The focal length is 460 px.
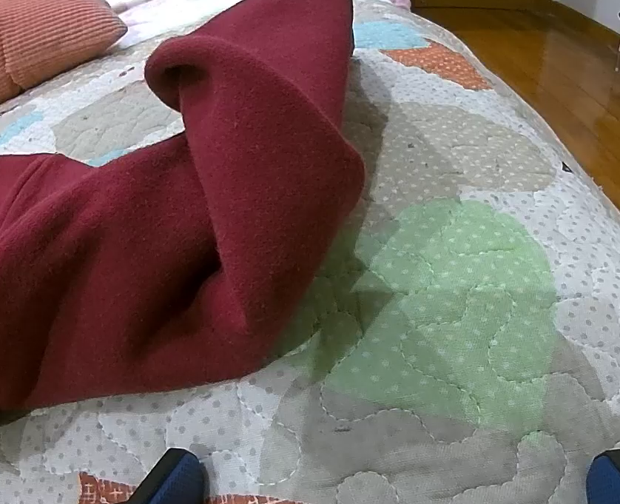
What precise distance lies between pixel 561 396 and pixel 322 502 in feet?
0.22

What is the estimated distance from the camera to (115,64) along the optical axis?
16.51 inches

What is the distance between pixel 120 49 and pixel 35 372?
466 millimetres

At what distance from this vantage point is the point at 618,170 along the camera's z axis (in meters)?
1.07

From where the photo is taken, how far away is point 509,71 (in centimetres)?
163.9

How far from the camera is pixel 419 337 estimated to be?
122 mm

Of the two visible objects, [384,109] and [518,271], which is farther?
[384,109]

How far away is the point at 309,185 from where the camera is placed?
0.10m

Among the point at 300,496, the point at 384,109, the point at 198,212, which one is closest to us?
the point at 300,496

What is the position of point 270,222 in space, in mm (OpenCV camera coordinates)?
(-9, -7, 100)

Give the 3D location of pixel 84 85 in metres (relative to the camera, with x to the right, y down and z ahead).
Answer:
(-0.221, -0.166, 0.383)

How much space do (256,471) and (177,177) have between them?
0.08 m

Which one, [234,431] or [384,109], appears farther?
[384,109]

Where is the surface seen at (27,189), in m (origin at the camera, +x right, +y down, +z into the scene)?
(-0.154, -0.039, 0.211)

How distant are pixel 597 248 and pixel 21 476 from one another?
20.9cm

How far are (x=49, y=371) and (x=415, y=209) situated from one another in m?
0.13

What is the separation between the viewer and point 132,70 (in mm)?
381

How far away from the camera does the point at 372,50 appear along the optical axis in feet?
1.00

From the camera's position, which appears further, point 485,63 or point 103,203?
point 485,63

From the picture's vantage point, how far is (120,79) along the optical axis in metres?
0.36

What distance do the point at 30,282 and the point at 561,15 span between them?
3.08 meters

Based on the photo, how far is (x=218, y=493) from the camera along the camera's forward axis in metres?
0.10

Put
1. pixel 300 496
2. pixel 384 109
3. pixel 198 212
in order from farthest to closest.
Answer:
pixel 384 109, pixel 198 212, pixel 300 496
